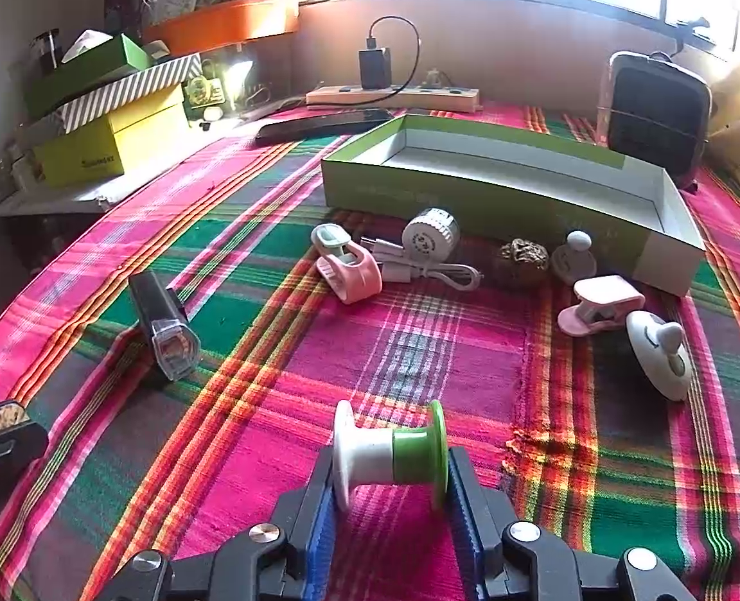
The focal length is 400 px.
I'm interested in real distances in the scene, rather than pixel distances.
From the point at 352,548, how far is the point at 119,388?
0.13 meters

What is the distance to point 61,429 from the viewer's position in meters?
0.14

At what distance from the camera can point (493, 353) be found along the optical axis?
157 millimetres

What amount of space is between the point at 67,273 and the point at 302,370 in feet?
0.81

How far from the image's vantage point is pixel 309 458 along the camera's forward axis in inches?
4.97

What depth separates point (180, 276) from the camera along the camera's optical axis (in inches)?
8.75

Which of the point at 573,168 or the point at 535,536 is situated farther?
the point at 573,168

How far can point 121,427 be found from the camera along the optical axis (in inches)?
5.48

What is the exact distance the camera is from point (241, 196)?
0.995 ft

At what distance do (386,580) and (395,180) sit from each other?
200mm

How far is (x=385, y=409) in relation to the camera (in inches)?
5.51

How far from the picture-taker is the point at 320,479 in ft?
0.29

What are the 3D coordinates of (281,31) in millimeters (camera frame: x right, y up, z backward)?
(-156, 475, -563)

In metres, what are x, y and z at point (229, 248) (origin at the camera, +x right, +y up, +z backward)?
(-0.089, 0.035, -0.240)

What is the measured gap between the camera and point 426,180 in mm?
216

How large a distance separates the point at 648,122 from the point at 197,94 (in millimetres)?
685

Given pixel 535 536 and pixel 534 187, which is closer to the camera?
pixel 535 536

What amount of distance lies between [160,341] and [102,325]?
3.35 inches

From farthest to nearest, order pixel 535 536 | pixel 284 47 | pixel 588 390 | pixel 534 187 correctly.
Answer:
pixel 284 47 > pixel 534 187 > pixel 588 390 > pixel 535 536

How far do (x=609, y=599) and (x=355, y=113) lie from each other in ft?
1.64

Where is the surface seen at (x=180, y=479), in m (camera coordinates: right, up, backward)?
(-0.070, -0.062, -0.121)

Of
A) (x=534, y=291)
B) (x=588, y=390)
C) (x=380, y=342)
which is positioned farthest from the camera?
(x=534, y=291)
